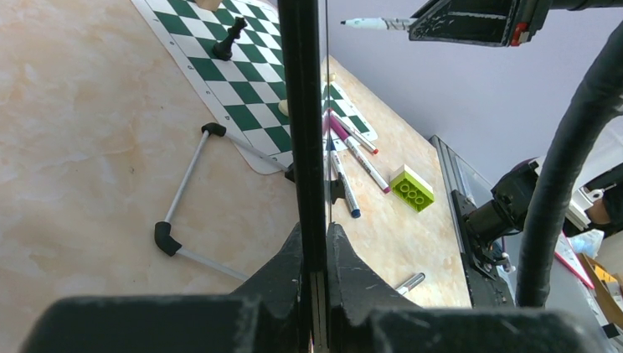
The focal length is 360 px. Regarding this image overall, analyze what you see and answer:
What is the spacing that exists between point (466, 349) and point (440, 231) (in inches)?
23.00

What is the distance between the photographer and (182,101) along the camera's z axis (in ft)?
1.210

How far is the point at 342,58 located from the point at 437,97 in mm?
238

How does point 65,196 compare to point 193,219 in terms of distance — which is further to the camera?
point 193,219

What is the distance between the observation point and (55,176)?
241mm

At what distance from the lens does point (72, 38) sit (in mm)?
326

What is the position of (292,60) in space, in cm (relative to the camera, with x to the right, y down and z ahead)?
(-0.3, -2.0, 6.4)

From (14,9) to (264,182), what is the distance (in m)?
0.254

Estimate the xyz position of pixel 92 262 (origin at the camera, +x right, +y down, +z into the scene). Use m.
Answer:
(-0.135, 0.053, 0.223)

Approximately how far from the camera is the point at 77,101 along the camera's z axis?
0.945 feet

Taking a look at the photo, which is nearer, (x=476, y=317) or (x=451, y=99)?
(x=476, y=317)

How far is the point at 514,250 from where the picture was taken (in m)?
0.720

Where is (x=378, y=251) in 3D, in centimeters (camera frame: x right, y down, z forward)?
(8.0, 9.0, 42.7)

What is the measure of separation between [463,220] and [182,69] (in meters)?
0.514

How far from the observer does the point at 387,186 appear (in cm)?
53.1

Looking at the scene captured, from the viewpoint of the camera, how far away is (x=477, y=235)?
2.034ft

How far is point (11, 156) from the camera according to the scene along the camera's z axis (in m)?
0.231

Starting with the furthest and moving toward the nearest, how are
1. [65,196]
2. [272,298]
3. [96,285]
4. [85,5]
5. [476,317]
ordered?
[85,5]
[65,196]
[96,285]
[272,298]
[476,317]

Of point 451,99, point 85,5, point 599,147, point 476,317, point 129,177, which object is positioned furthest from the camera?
point 451,99

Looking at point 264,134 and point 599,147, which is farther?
point 599,147

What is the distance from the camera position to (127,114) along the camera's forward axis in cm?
31.3

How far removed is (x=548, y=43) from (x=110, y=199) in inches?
32.84

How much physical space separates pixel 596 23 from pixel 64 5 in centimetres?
87.4
